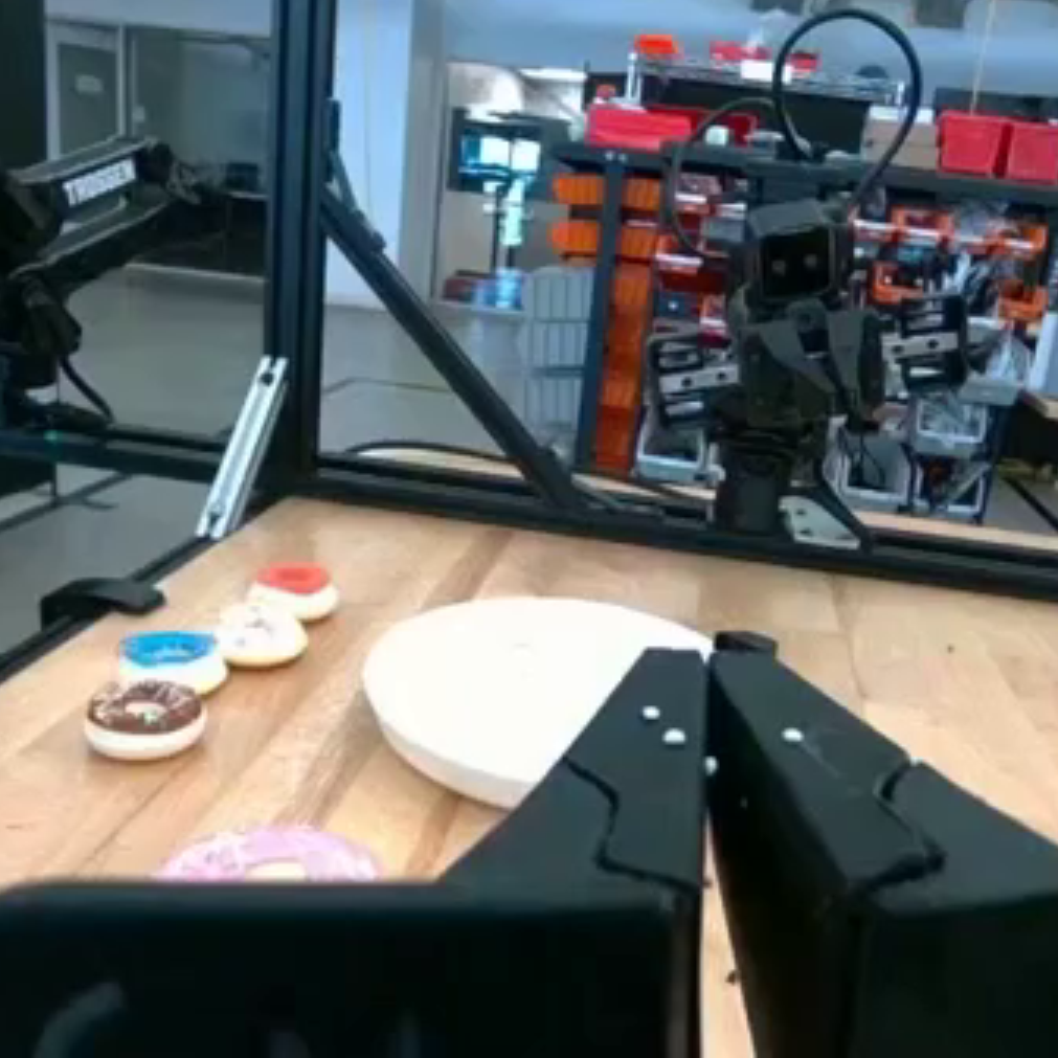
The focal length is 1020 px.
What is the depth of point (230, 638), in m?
0.519
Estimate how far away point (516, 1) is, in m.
4.813
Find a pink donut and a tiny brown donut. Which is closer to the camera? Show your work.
Pink donut: pixel (315, 855), depth: about 33.9 cm
Tiny brown donut: pixel (145, 714), depth: about 43.6 cm
Compare the depths: 33.9 < 43.6
Closer: pink donut
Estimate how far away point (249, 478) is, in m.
0.730
